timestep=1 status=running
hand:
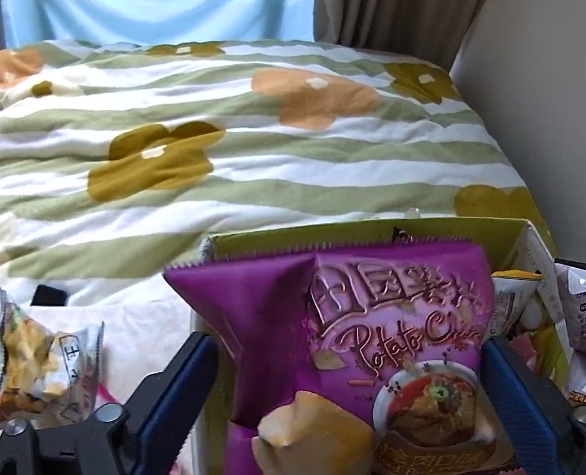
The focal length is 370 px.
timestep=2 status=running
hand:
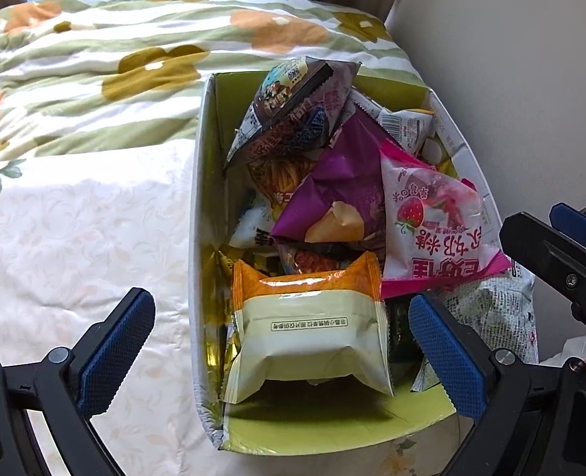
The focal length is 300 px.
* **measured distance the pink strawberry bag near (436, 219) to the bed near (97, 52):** 0.964 m
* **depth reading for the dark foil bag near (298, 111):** 0.211 m
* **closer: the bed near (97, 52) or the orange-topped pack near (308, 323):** The orange-topped pack
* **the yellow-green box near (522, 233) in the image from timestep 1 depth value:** 0.266 m
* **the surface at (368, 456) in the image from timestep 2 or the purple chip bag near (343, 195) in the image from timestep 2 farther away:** The surface at (368, 456) in the image from timestep 2
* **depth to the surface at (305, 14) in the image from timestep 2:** 0.914 m
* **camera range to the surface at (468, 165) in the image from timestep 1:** 0.792 m
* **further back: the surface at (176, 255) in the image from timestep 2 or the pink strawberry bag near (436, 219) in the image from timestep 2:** The surface at (176, 255) in the image from timestep 2
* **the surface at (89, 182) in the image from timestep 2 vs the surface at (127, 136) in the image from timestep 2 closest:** The surface at (89, 182) in the image from timestep 2
